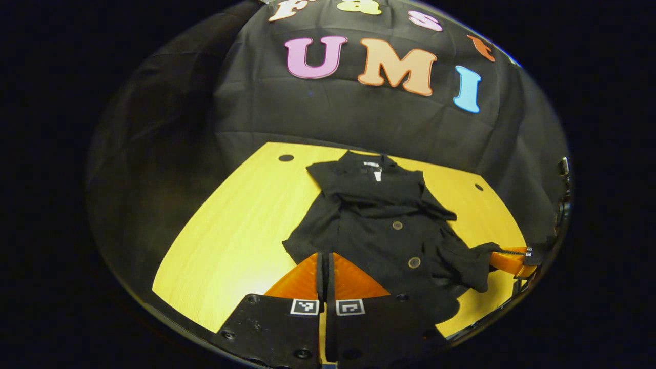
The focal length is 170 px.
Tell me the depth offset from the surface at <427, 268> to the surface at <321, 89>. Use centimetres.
41.0 cm
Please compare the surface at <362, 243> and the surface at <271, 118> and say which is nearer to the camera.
the surface at <362, 243>
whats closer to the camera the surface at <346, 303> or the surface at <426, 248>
the surface at <346, 303>
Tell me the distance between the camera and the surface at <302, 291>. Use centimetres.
7.8 cm
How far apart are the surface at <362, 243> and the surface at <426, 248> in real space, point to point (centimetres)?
12.6 cm
